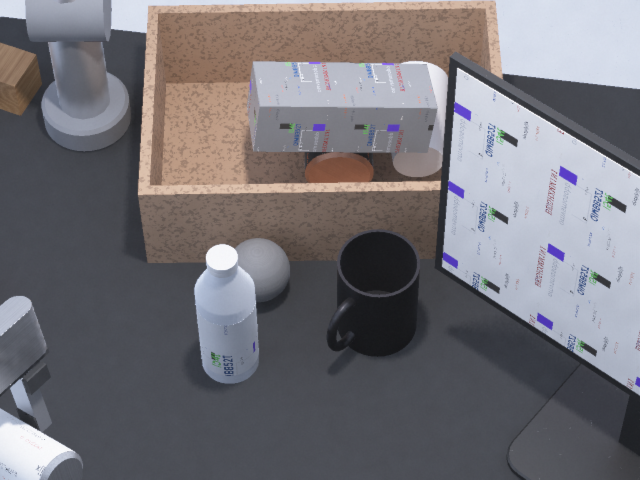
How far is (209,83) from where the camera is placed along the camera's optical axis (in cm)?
215.6

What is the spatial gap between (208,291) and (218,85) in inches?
16.03

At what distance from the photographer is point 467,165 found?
1.703m

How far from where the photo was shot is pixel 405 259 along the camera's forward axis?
1.918m

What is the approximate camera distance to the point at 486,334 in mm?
1956

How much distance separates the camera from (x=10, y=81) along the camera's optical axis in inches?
82.54

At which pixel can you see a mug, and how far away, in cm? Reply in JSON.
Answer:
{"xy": [377, 274], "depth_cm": 196.1}

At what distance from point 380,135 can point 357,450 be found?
1.084 feet

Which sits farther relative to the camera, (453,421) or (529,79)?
(529,79)

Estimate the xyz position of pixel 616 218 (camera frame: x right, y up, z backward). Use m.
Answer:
(0.251, 0.018, -1.603)

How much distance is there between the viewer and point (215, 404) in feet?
6.264

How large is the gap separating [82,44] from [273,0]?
4.319ft

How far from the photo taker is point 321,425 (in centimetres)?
189.4

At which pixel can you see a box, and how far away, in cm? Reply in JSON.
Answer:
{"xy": [340, 107], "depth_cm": 192.8}

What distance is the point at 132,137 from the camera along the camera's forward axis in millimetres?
2114

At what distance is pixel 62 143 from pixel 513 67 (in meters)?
1.259

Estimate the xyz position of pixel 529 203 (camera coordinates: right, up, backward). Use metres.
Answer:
(0.186, 0.032, -1.677)

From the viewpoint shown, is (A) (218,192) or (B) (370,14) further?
(B) (370,14)
